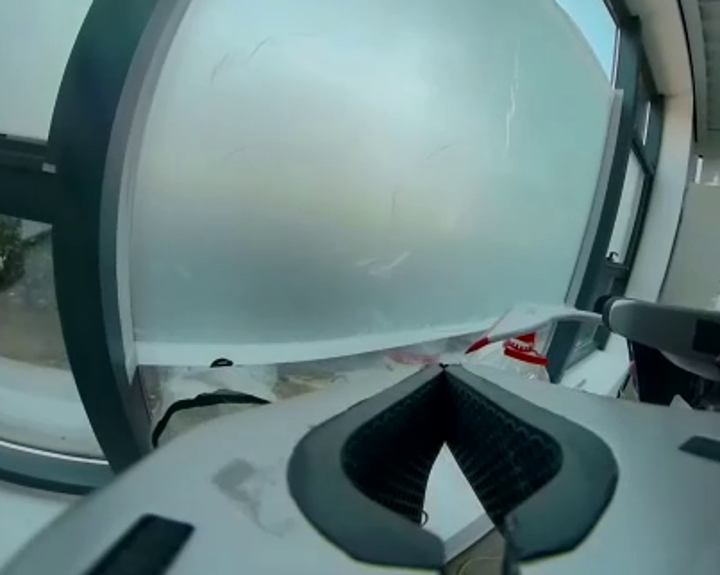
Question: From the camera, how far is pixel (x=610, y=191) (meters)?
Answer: 0.888m

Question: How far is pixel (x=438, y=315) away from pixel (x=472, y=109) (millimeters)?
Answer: 576mm

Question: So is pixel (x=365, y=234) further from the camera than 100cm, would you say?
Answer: No

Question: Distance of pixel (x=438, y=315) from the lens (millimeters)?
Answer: 764mm

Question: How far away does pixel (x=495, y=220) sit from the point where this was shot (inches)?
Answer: 28.0in

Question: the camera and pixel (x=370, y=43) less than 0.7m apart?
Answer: Yes

